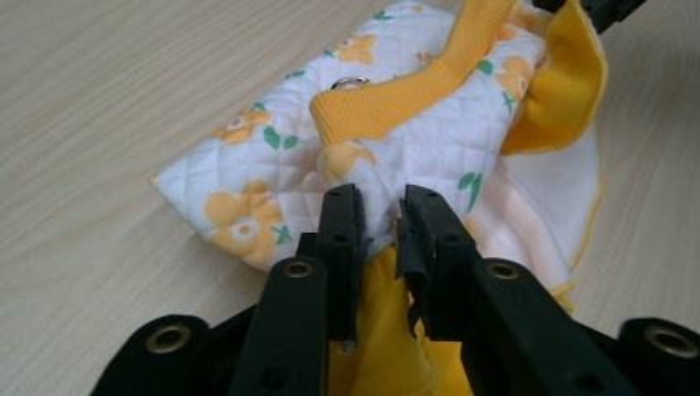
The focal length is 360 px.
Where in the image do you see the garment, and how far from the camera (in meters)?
(413, 131), 0.118 meters

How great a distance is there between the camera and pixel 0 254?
147 millimetres

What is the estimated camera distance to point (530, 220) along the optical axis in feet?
0.57

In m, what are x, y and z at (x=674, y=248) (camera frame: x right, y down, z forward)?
(0.170, 0.026, 0.186)

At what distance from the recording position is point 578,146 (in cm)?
21.3

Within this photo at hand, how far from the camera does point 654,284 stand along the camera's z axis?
0.571 ft

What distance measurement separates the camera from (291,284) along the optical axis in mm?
65

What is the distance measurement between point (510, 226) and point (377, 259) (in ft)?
0.35

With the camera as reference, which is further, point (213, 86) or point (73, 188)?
point (213, 86)

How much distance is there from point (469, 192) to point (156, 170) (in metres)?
0.15

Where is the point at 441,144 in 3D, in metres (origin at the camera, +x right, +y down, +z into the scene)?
(0.030, -0.018, 0.117)

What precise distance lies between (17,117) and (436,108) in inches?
8.17

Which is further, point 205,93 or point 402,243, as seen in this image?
point 205,93

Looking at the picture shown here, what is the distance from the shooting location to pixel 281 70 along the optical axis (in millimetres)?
220

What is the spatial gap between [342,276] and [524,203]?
13.4 centimetres

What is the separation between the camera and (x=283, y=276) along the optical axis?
6.7cm

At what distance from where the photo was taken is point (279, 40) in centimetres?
23.4

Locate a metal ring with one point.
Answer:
[350,81]

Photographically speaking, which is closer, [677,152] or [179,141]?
[179,141]
